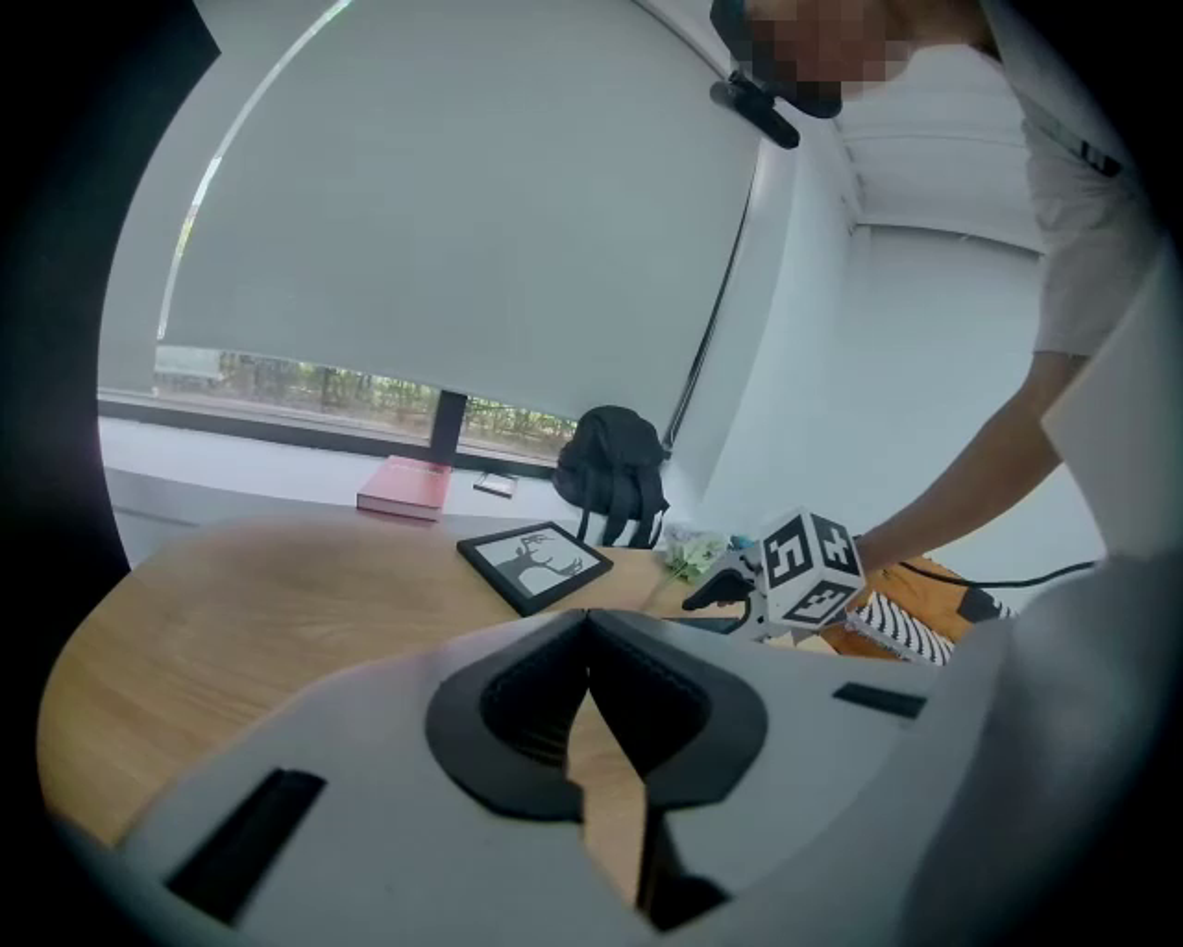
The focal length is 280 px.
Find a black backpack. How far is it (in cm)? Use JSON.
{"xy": [612, 474], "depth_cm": 84.6}
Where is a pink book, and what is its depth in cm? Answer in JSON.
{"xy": [405, 485], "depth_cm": 54.9}
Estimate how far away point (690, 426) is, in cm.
115.7
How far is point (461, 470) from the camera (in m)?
0.802
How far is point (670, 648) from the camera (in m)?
0.073
